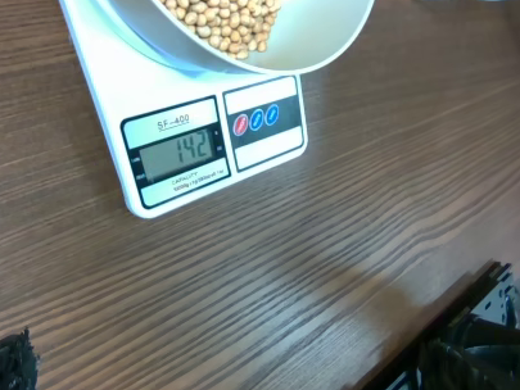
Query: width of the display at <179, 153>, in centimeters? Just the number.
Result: 2.0
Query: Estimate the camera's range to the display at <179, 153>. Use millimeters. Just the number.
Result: 259
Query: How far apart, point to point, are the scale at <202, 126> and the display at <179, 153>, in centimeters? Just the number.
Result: 2.3
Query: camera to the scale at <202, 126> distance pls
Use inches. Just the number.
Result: 10.4
